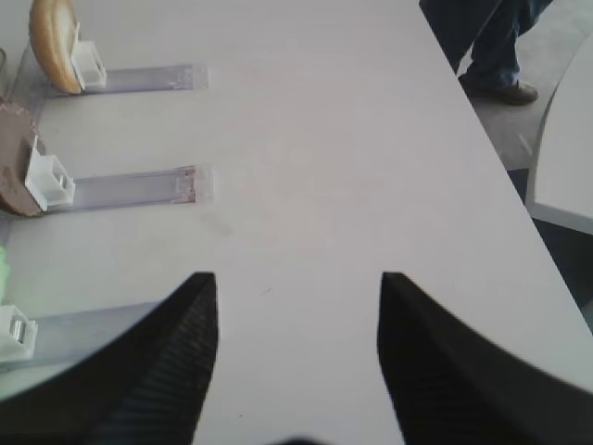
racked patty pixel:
(11, 171)
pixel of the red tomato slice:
no red tomato slice visible
